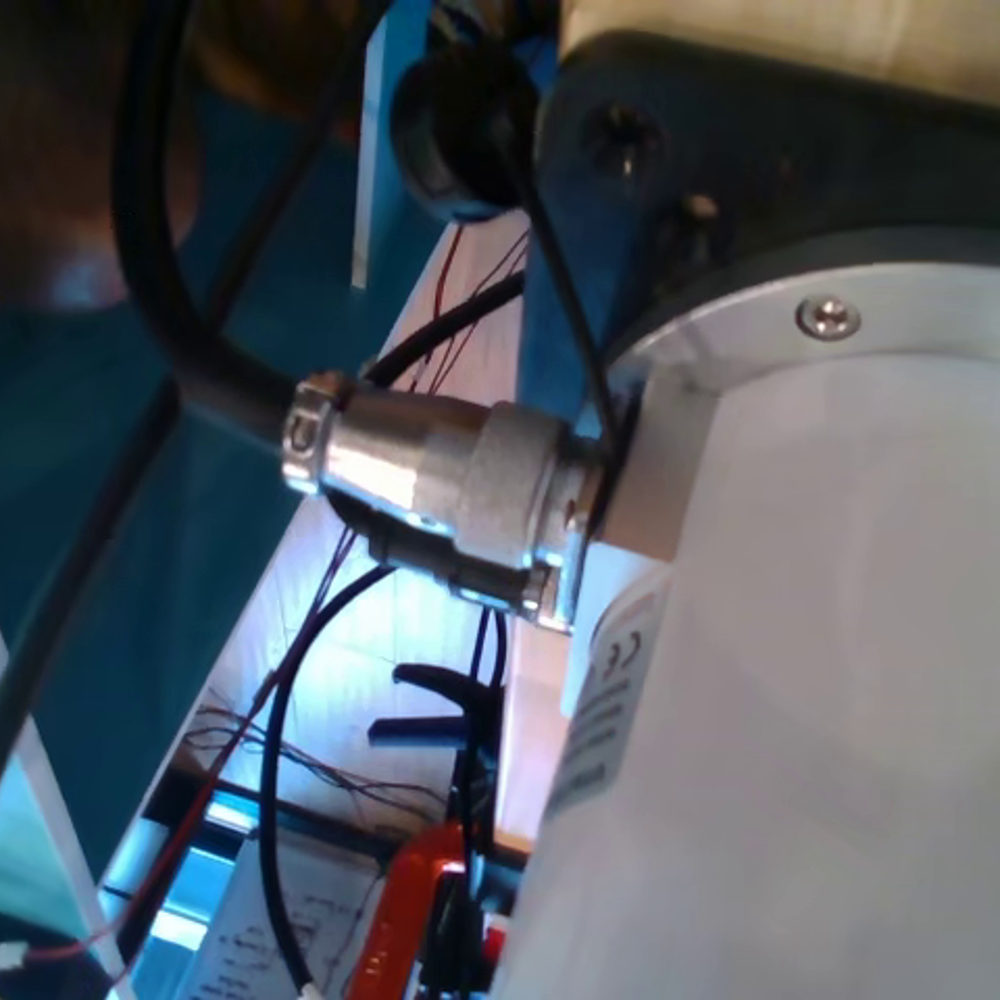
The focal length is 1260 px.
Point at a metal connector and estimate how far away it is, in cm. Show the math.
Location: (498, 480)
Edges: (288, 421), (586, 535)
Apparent size = sqrt((586 - 288)^2 + (535 - 421)^2) = 319 px
Actual size ≈ 5.0 cm
Depth = focal length * actual size / apparent size = 1260 * 5.0 / 319 = 19.7 cm
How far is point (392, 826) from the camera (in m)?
2.508
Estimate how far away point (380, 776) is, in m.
2.366
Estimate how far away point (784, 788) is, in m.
0.137
